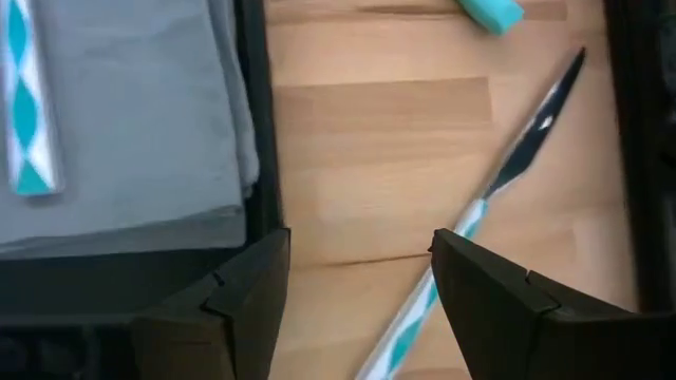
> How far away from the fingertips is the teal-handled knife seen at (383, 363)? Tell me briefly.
approx 98 mm
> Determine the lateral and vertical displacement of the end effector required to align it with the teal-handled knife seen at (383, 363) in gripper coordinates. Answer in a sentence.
The gripper should go 13 mm to the right and 90 mm down.
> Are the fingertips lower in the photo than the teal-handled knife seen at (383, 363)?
No.
